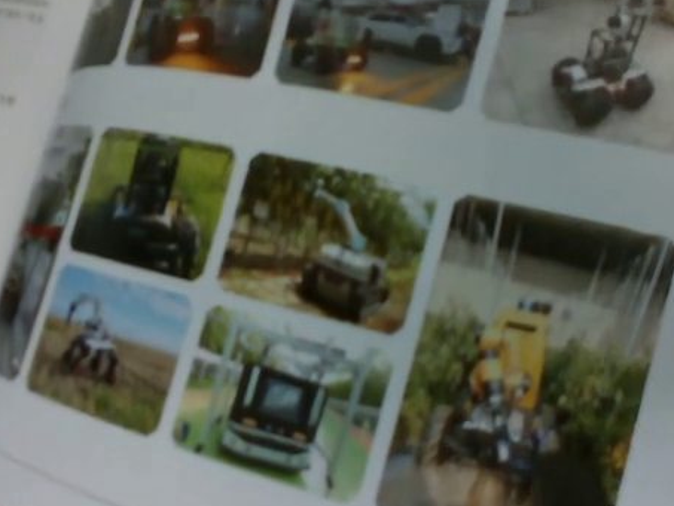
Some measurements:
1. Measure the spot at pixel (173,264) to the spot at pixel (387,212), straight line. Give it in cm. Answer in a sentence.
The direct distance between the spot at pixel (173,264) and the spot at pixel (387,212) works out to 4.8 centimetres.
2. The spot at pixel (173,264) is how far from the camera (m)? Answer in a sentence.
The camera is separated from the spot at pixel (173,264) by 0.187 metres.
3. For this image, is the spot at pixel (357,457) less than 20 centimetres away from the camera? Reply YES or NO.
YES
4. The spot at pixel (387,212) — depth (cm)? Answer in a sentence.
The camera is separated from the spot at pixel (387,212) by 16.8 centimetres.
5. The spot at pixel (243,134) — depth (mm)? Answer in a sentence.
The z-distance from the camera to the spot at pixel (243,134) is 187 millimetres.
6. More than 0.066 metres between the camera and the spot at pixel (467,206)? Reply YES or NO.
YES
